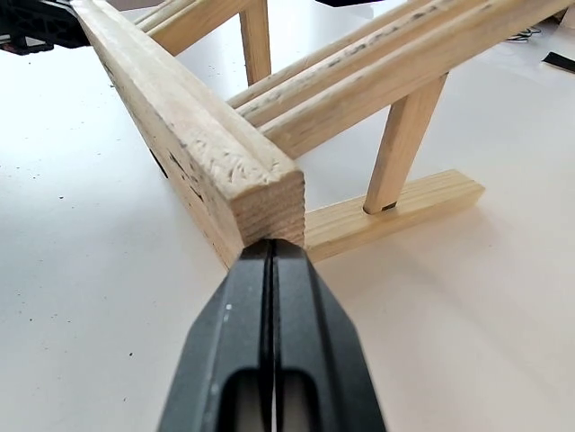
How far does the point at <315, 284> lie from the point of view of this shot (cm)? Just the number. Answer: 7
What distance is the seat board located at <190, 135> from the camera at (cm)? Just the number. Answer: 9
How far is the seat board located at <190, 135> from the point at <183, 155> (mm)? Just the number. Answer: 8
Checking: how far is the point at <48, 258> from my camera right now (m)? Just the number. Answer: 0.22
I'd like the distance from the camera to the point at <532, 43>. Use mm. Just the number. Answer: 552
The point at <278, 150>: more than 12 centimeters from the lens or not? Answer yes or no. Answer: no
